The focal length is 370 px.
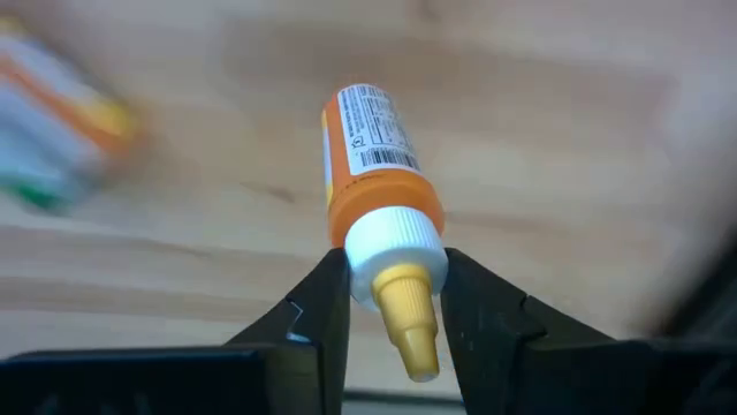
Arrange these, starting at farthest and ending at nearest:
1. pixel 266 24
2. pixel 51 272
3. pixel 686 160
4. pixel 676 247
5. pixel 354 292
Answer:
1. pixel 51 272
2. pixel 676 247
3. pixel 686 160
4. pixel 266 24
5. pixel 354 292

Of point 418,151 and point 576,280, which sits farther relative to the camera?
point 576,280

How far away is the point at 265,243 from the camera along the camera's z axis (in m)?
0.237

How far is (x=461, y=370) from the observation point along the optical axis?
8.9 cm

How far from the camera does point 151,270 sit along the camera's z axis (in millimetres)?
251

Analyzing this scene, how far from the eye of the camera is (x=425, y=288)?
0.297 feet

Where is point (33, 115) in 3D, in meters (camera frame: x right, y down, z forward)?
(-0.147, -0.040, 0.163)

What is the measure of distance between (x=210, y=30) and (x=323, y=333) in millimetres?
162

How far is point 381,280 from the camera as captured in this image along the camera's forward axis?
0.301 ft

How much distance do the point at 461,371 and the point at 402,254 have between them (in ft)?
0.103

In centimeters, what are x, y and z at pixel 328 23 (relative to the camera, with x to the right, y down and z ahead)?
(-1.8, -8.3, 16.9)

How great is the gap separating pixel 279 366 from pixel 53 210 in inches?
10.26

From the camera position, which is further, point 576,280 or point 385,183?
point 576,280

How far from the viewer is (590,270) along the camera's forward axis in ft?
0.795

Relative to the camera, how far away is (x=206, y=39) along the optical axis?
173 mm

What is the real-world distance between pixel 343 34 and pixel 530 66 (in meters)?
0.088

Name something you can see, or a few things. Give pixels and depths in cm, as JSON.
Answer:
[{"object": "orange bottle", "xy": [371, 173], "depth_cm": 10.7}]

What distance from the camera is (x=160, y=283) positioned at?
25.8 cm
